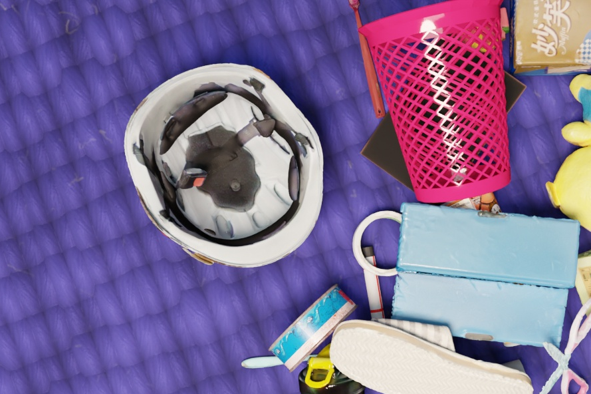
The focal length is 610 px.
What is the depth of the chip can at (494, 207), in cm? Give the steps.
Edges: (456, 200), (518, 345)
Physical size parallel to the image plane ~ 22.0 cm
Size in the image = sqrt((518 - 456)**2 + (345 - 200)**2) = 158 px
Distance from the camera = focal length * physical size / size in the image = 610 * 22.0 / 158 = 84.9 cm
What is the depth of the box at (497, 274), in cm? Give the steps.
Edges: (396, 265), (574, 285)
Physical size parallel to the image plane ~ 23.1 cm
Size in the image = sqrt((574 - 396)**2 + (285 - 265)**2) = 179 px
Distance from the camera = focal length * physical size / size in the image = 610 * 23.1 / 179 = 78.7 cm
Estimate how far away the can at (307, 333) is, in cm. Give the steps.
Edges: (280, 360), (346, 294)
Physical size parallel to the image plane ~ 12.8 cm
Size in the image = sqrt((346 - 280)**2 + (360 - 294)**2) = 93 px
Distance from the camera = focal length * physical size / size in the image = 610 * 12.8 / 93 = 84.0 cm
